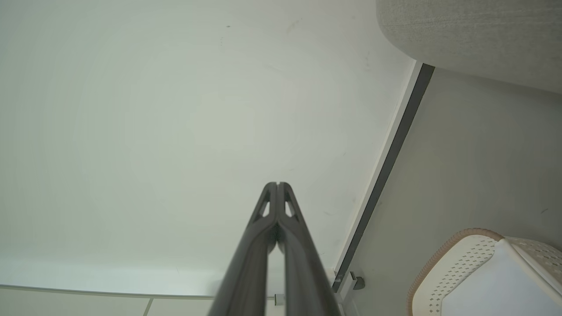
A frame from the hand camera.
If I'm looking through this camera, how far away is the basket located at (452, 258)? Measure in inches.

16.1 inches

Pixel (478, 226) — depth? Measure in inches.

18.4 inches

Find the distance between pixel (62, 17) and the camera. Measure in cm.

48.7 centimeters

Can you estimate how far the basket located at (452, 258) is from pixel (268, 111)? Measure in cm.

57.2 centimeters

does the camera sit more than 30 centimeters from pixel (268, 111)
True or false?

true

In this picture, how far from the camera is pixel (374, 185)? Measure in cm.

81.7 centimeters

